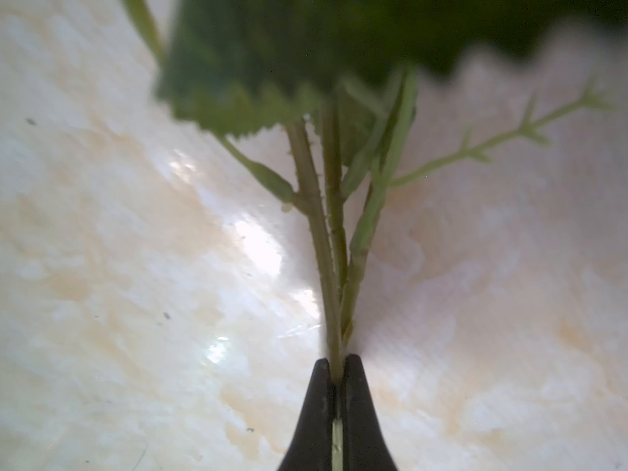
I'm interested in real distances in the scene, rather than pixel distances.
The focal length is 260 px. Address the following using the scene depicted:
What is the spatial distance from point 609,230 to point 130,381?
7.23 inches

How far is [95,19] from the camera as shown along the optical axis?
65mm

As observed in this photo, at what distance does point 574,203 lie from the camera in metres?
0.067

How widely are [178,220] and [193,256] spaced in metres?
0.012

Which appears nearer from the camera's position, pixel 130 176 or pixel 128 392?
pixel 130 176

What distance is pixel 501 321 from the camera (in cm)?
8.6

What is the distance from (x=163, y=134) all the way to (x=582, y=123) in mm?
108

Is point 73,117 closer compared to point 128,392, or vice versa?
point 73,117

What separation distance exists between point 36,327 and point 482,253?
0.555 feet

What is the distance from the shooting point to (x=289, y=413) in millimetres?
120

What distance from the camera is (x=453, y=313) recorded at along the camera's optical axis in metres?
0.087

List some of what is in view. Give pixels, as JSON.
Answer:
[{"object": "green leaf", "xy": [258, 61]}, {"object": "stems", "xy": [327, 245]}]

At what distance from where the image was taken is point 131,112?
2.88 inches

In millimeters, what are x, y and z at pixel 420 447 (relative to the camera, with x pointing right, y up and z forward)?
(49, -91, 120)

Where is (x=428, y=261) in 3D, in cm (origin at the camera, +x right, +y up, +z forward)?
(3.6, -0.8, 8.0)

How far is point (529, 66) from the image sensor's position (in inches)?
2.20

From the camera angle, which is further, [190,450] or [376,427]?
[190,450]

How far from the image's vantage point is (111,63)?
6.9 cm
